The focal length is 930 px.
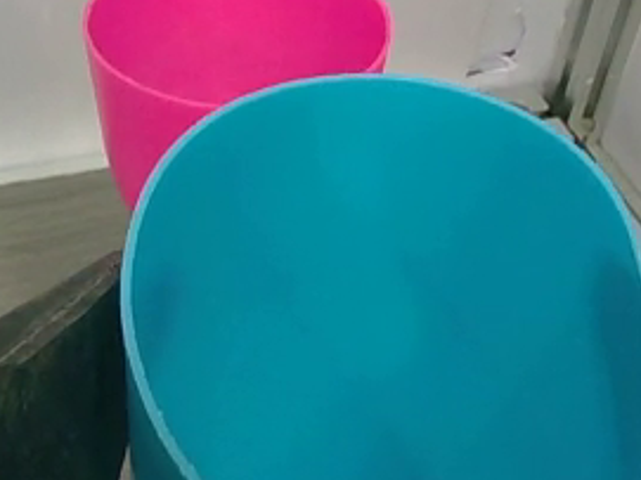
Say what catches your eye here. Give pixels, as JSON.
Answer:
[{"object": "pink glass", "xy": [232, 46]}, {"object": "blue wine glass", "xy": [396, 367]}]

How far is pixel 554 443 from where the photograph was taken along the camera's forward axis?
14.8 centimetres

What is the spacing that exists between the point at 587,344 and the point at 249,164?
0.06 m

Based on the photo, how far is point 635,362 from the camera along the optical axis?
130mm

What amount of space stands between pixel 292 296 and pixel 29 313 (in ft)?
0.18

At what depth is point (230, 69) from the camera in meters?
0.30

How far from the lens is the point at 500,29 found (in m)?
0.51

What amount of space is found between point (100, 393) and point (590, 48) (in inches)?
17.57

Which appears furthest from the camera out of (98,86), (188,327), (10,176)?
(10,176)

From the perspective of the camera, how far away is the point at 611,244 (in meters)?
0.14

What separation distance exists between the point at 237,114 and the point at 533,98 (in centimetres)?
42.9

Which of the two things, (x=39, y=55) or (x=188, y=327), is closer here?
(x=188, y=327)

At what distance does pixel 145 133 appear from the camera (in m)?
0.24

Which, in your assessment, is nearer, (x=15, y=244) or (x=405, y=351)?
(x=405, y=351)

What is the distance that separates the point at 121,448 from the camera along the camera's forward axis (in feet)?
0.46

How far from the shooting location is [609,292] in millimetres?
137

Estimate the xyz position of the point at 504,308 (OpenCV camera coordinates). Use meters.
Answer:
(0.031, 0.011, 0.157)

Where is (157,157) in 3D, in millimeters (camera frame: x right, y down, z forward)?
(-42, -22, 246)
